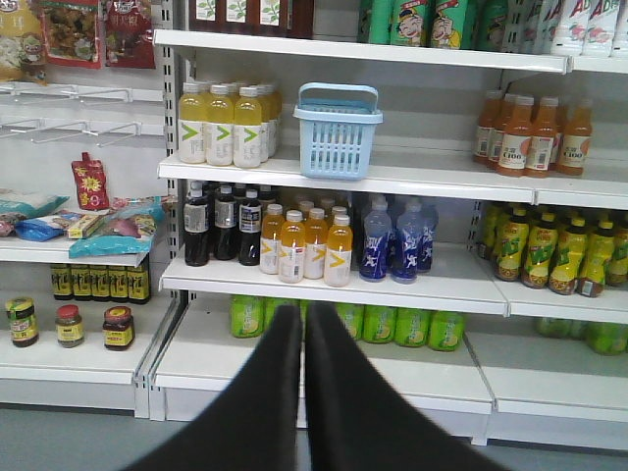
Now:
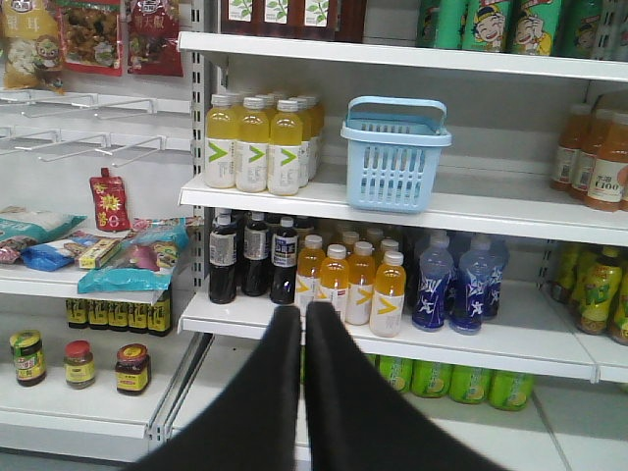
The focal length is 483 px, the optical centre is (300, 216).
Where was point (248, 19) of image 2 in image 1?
[213, 18]
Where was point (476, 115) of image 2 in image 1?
[411, 100]
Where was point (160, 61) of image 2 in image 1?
[134, 55]
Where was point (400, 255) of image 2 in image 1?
[347, 217]
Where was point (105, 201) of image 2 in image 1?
[86, 183]
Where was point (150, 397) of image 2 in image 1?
[135, 351]
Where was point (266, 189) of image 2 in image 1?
[232, 163]
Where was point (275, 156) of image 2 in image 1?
[239, 135]
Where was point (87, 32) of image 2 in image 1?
[68, 30]
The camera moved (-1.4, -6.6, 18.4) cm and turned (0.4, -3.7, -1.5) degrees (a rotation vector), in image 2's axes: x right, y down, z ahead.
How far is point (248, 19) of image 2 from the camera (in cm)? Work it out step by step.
In image 1: (213, 18)
Lens distortion: small
With the camera's turn undone = (213, 18) rotated by (-0.4, 3.7, 1.5) degrees = (250, 22)
Disparity in y = 22 - 19 = 3 px, too small to triangulate
Depth ≈ 89.8 cm
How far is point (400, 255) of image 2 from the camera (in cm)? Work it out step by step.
In image 1: (347, 217)
Lens distortion: small
With the camera's turn undone = (347, 217) rotated by (-0.4, 3.7, 1.5) degrees = (379, 222)
Disparity in y = 222 - 255 = -33 px
Pixels from centre = 222 - 216 = 6 px
Depth = (focal length × move down - pixels from centre × move ahead) / disparity = (483 × (-6.6) - 6 × 18.4) / (-33) = (-3187.8 - 110.4) / (-33) = -3298.2 / (-33) = 99.9 cm
